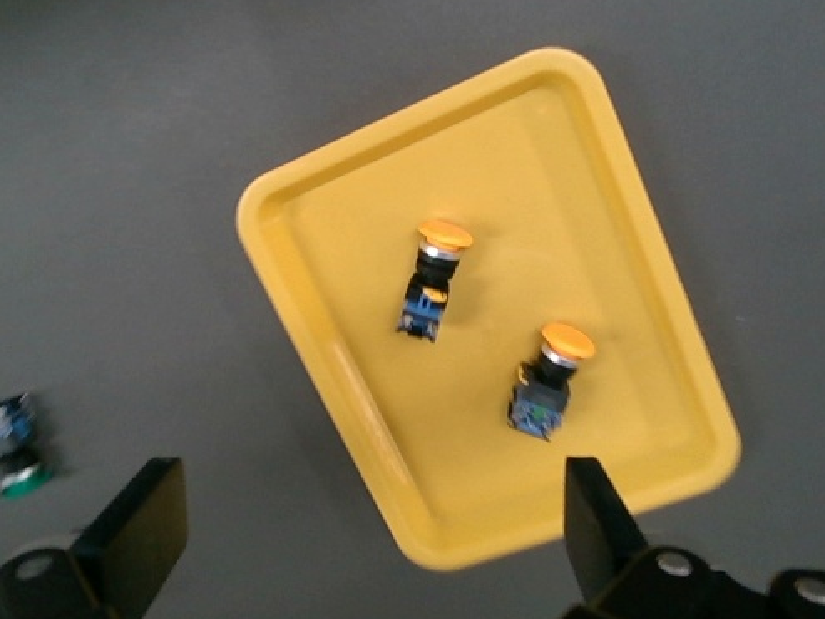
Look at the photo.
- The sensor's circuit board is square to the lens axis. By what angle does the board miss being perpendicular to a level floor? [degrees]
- around 70°
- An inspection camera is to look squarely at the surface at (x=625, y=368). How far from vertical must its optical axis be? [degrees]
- around 0°
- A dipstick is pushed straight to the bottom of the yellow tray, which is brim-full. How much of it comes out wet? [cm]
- around 3 centimeters
